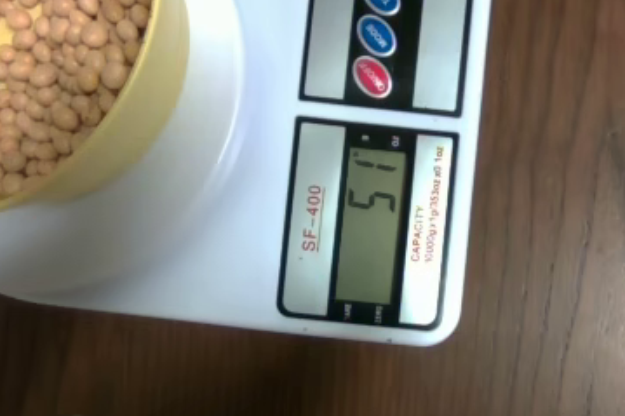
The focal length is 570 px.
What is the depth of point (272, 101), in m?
0.196
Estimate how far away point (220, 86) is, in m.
0.186
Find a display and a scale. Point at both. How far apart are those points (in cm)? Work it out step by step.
Display: at (376, 181), depth ~ 19.6 cm
Scale: at (279, 227), depth ~ 19.4 cm
Offset across the image ~ 3.7 cm
Depth offset = 19.6 - 19.4 = 0.2 cm
Straight-line distance = sqrt(offset across the image**2 + depth offset**2) = sqrt(3.7**2 + 0.2**2) = 3.7 cm
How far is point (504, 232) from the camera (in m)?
0.206
